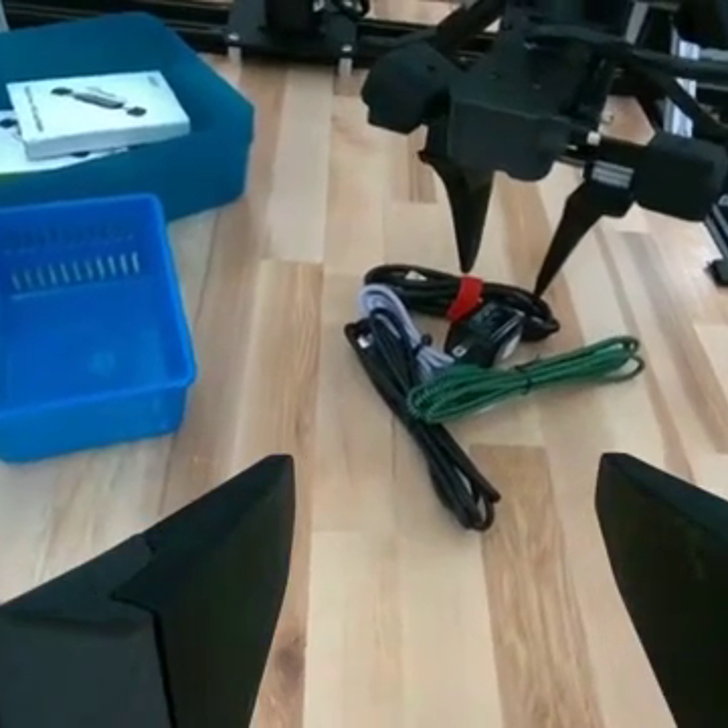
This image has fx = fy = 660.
To line up with the red strap at pixel x=466, y=302, the gripper must shift right.
The gripper's remaining advance to be level with the red strap at pixel x=466, y=302 is 32 cm.
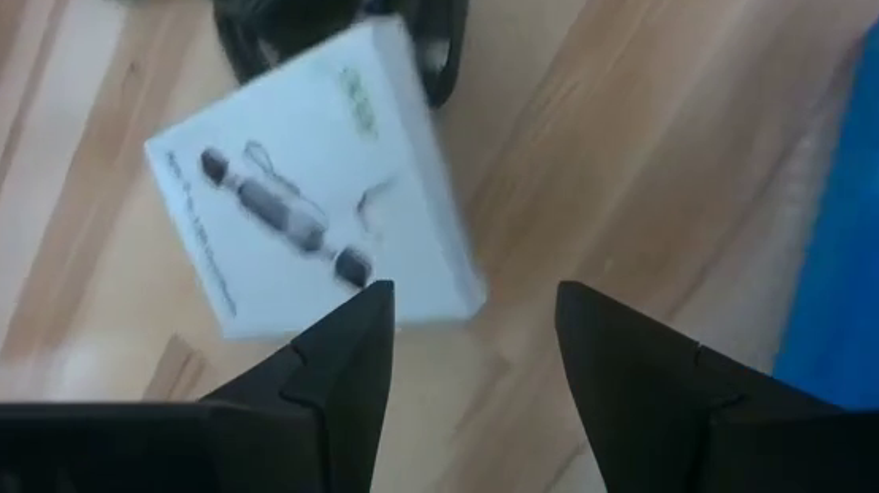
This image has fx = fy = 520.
To line up with the white Acer box at pixel x=302, y=176, the gripper must shift left.
The gripper's remaining advance to be level with the white Acer box at pixel x=302, y=176 is 5 cm.
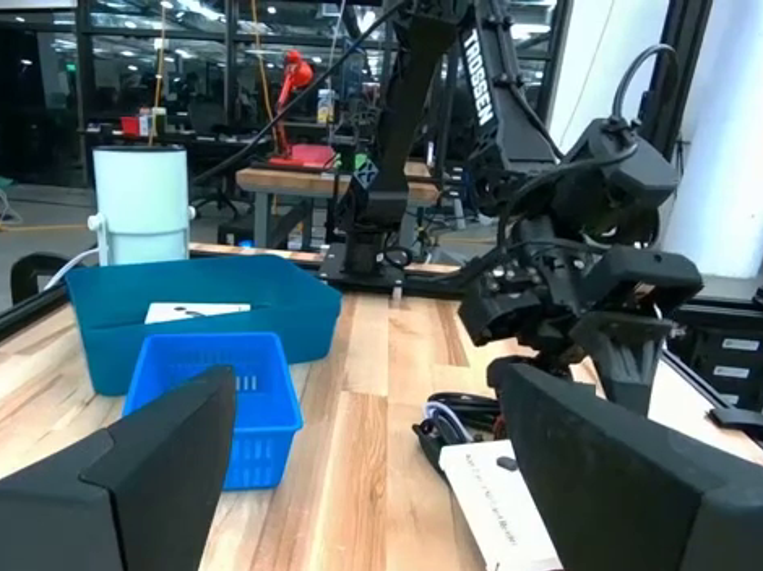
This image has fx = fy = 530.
To line up with the blue basket at pixel x=177, y=356, the gripper must shift left.
The gripper's remaining advance to be level with the blue basket at pixel x=177, y=356 is 31 cm.
